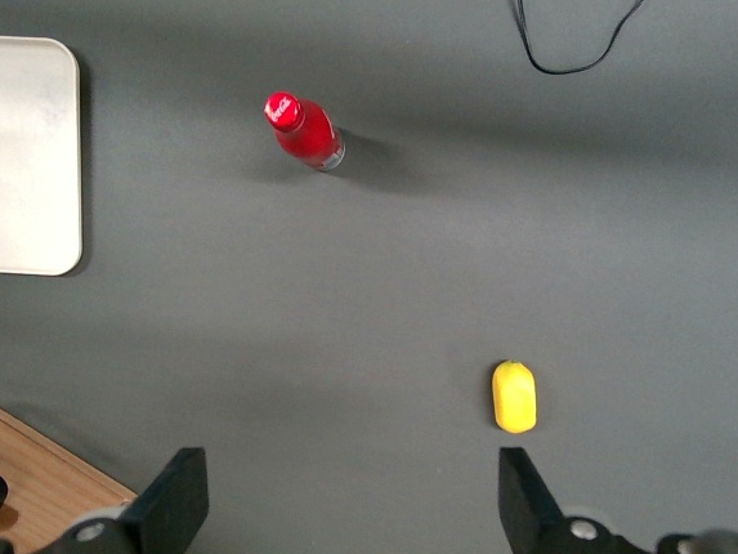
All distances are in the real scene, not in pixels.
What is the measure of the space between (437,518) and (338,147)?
0.453 meters

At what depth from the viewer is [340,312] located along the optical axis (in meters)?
0.594

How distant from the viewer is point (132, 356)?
0.609 metres

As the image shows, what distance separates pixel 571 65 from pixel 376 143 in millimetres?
225

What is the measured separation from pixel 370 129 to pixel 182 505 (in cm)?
49.3

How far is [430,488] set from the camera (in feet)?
2.020

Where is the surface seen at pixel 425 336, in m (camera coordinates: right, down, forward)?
(0.066, 0.070, 0.592)

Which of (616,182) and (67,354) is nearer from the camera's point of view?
(616,182)

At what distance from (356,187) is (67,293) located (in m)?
0.356

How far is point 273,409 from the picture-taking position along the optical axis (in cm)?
61.2

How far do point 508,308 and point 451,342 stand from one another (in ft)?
0.248

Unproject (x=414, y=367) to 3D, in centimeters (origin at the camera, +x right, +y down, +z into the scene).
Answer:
(5.3, 10.7, 59.7)

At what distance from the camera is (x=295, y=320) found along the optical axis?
0.596 metres

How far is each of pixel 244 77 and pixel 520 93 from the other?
0.994ft

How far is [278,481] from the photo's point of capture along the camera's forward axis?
0.623m

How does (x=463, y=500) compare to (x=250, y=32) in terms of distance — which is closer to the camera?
(x=250, y=32)

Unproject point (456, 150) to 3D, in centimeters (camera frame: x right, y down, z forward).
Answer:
(9.7, -14.1, 56.6)

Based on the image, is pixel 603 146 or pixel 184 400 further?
pixel 184 400

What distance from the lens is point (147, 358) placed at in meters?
0.609

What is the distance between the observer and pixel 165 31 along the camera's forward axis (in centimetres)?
56.5

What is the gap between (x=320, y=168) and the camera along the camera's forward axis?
55.4 cm
